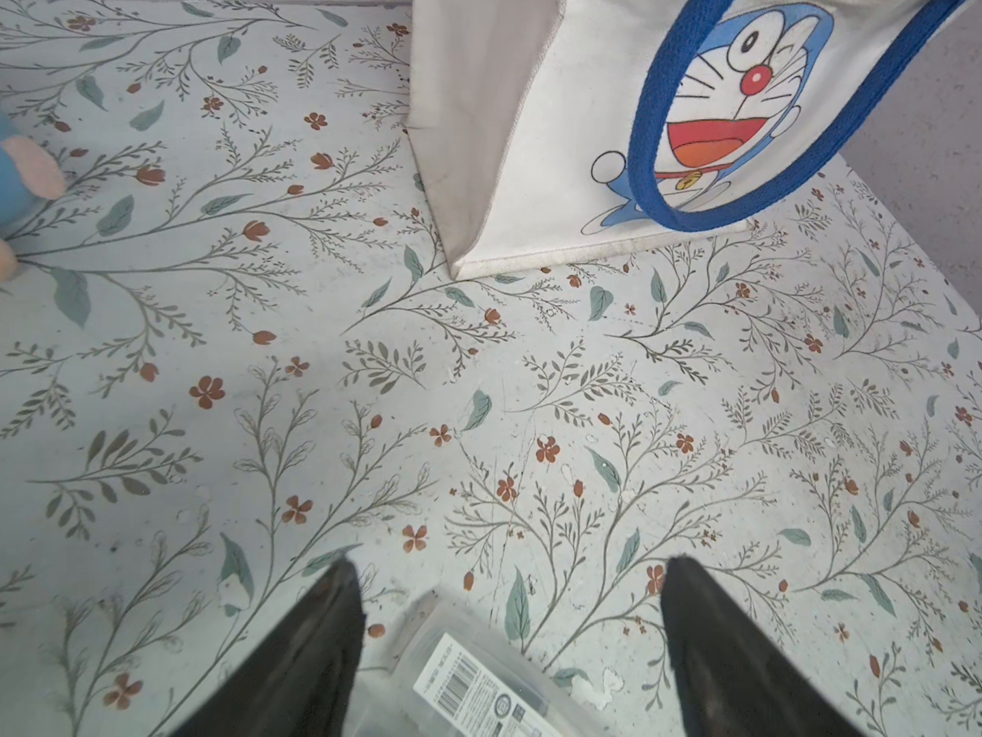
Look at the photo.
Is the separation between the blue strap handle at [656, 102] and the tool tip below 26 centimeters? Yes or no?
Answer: yes
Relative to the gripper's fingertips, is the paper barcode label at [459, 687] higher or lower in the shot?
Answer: lower
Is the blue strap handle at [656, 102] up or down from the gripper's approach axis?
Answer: up
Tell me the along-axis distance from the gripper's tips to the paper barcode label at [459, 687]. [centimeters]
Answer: 5.5 centimeters
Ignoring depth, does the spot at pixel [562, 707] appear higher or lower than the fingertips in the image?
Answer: lower
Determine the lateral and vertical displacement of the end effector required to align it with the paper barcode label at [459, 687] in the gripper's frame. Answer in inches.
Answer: left 1.2 inches; down 5.8 inches
